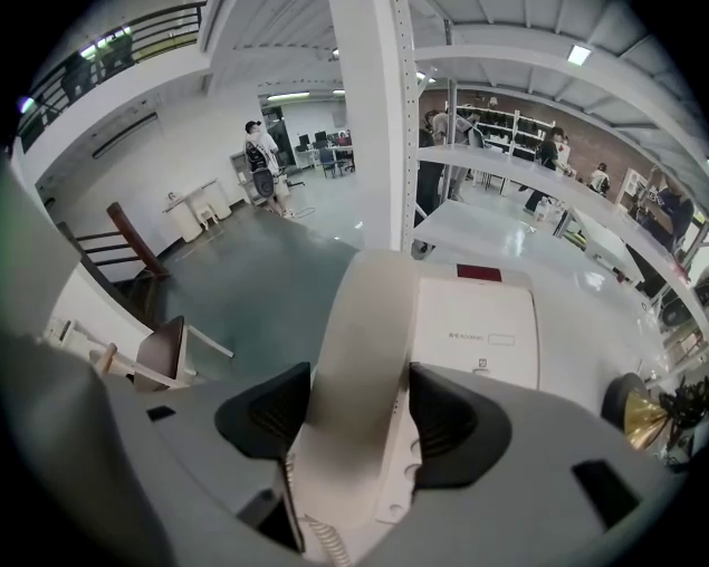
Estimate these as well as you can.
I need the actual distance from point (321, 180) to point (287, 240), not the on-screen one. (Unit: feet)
Roughly 12.0 feet.
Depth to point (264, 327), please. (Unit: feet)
Roughly 3.2 feet.
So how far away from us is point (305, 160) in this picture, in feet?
Roughly 17.7 feet.
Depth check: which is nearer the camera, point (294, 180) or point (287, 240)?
Point (287, 240).
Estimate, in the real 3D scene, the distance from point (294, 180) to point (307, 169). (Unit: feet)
Roughly 4.6 feet.
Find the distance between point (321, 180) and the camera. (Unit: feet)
Roughly 14.3 feet.
